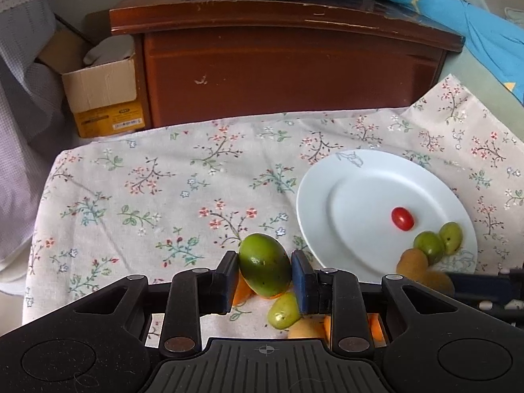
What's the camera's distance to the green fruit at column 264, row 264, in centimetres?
13.9

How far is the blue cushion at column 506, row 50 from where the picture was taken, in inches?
11.3

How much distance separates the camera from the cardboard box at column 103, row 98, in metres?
0.410

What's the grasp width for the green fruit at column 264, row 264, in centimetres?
2.5

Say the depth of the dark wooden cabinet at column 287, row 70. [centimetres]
34.7

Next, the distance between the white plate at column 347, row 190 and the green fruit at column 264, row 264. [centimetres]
19.5

